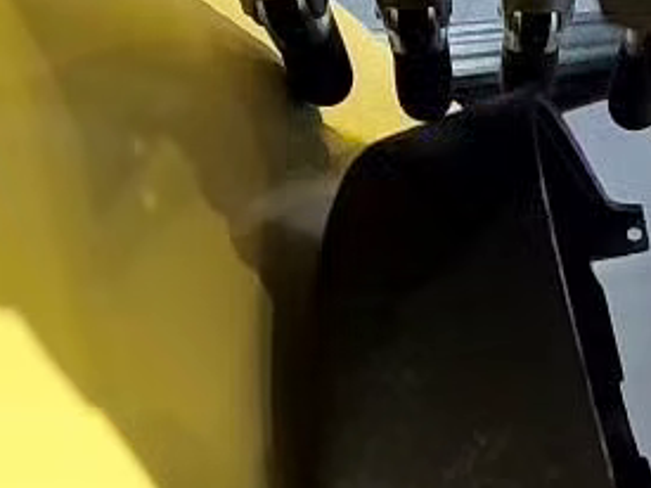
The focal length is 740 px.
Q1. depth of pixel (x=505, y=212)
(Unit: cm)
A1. 12.7 centimeters.

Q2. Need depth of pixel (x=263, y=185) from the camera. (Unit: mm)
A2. 158 millimeters.

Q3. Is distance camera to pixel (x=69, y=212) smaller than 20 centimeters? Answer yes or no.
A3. Yes.

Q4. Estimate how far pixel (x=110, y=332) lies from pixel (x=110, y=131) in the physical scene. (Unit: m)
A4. 0.036 meters.

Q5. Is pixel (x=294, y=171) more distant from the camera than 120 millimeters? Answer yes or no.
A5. Yes.

